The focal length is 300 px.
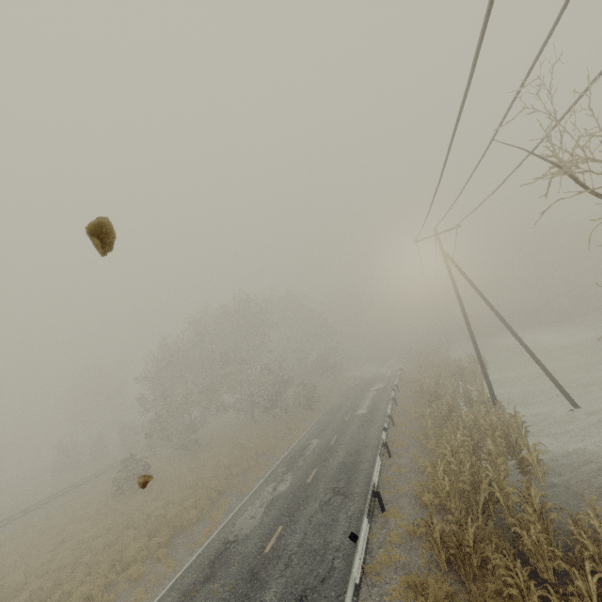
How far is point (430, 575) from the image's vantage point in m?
8.56

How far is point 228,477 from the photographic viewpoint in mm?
21359

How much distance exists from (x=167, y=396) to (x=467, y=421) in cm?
2529

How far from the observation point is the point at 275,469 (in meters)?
19.6

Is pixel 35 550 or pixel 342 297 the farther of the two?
pixel 342 297

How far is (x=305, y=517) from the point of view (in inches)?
511

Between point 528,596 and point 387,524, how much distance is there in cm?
557

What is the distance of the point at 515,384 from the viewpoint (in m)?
24.5

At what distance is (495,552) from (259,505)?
1087cm

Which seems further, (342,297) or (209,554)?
(342,297)

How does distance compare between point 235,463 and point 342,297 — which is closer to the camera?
point 235,463

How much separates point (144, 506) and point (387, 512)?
55.5ft

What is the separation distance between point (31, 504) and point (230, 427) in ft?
62.8

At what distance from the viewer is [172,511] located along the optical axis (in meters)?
17.2

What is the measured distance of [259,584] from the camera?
390 inches

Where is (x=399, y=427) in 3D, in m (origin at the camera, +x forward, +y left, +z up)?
(21.03, -6.87, -8.84)

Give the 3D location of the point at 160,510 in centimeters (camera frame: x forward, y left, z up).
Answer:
(1798, 840, -1250)

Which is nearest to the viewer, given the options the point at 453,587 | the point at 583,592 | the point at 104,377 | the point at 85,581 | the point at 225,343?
the point at 583,592

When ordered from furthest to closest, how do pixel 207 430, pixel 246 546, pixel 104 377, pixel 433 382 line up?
pixel 104 377 → pixel 207 430 → pixel 433 382 → pixel 246 546
